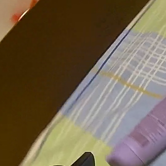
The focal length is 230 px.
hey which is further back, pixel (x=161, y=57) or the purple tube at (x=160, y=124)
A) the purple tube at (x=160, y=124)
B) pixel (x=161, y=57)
B) pixel (x=161, y=57)
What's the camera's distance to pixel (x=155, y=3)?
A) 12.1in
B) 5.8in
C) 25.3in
A) 12.1in
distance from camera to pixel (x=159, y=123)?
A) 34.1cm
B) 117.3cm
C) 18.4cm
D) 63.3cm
C) 18.4cm
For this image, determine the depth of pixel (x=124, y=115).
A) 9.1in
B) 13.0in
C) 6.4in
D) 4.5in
A) 9.1in
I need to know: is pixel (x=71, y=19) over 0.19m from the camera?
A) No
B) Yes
B) Yes
